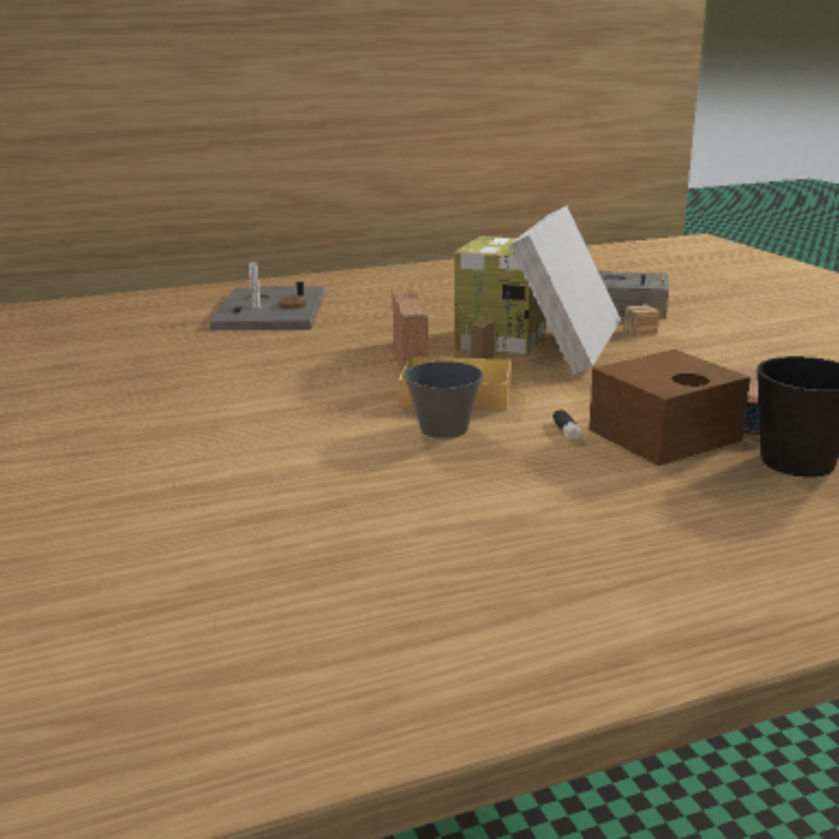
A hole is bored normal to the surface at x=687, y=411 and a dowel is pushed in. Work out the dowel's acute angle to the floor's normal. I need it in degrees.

approx. 90°

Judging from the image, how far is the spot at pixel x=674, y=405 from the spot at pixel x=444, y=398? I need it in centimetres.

approx. 18.8 cm

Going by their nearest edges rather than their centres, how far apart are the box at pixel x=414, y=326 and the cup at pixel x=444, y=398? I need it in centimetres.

approx. 9.6 cm

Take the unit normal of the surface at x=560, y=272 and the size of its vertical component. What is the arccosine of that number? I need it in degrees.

approx. 62°

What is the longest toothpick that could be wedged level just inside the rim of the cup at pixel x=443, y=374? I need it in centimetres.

approx. 6.6 cm

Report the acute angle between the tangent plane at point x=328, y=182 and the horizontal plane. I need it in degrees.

approx. 90°

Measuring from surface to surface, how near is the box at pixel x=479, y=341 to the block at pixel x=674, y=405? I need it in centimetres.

approx. 17.1 cm

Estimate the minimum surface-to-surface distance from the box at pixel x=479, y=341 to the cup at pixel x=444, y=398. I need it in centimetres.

approx. 11.3 cm

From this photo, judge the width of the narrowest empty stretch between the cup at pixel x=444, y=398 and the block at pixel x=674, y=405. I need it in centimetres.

approx. 9.4 cm

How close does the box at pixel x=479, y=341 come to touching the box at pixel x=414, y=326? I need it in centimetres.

approx. 4.6 cm

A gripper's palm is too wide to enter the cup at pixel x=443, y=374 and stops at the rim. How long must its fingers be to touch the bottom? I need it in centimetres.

approx. 5.0 cm

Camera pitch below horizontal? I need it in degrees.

approx. 23°

